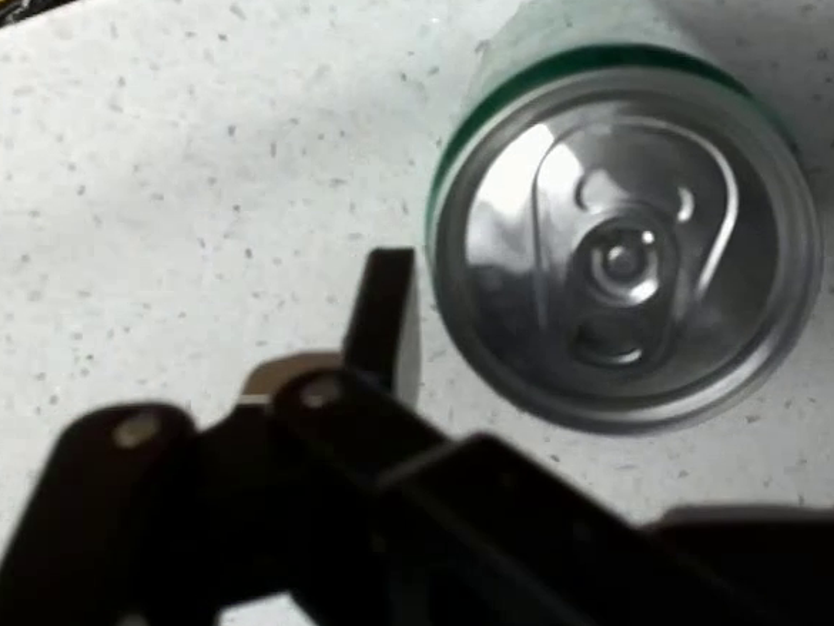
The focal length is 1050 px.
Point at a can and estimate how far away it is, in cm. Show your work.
Position in the image: (623, 243)
Edge pixels: (474, 367), (745, 87)
Size in the image = √((745 - 474)² + (367 - 87)²) = 390 px
Real size ≈ 5.7 cm
Distance from the camera = focal length × real size / size in the image = 1050 × 5.7 / 390 = 15.3 cm
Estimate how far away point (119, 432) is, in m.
0.107
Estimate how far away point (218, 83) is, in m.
0.246
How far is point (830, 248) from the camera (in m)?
0.253
